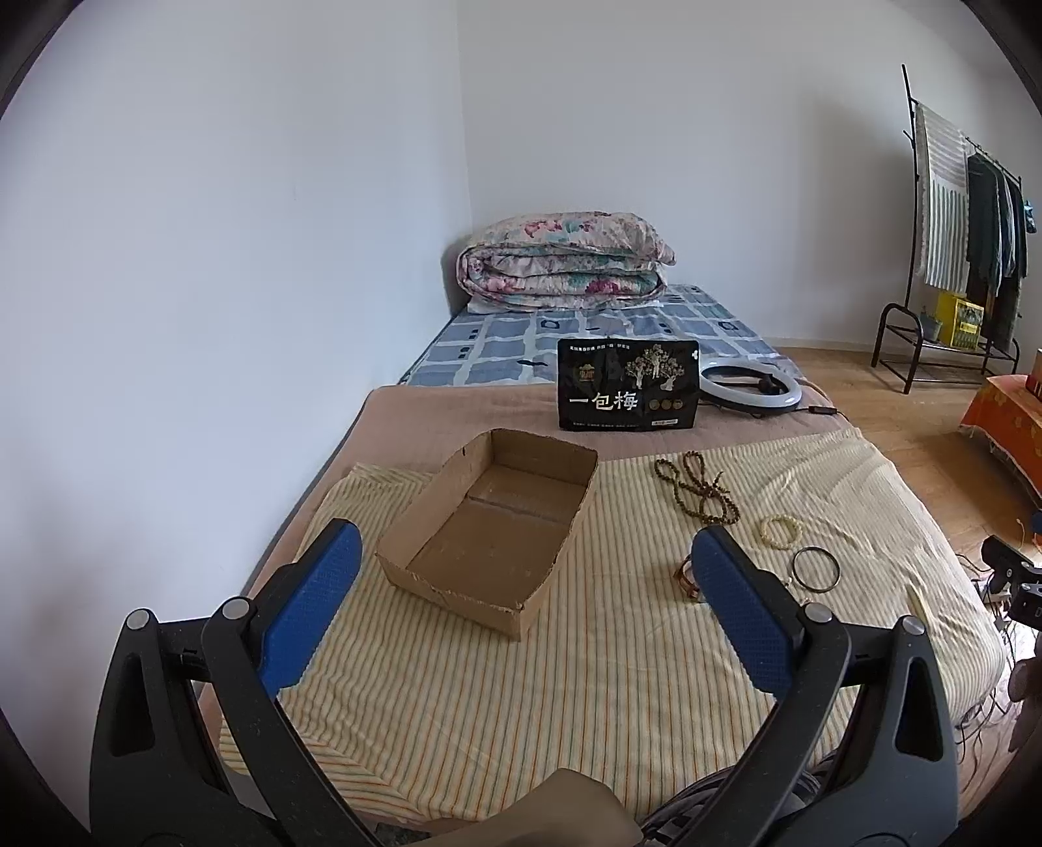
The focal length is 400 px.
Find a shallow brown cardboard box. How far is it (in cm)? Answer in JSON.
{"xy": [489, 522], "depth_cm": 48.2}
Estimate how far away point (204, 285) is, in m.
0.35
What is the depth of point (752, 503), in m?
0.46
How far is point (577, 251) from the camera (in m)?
1.23
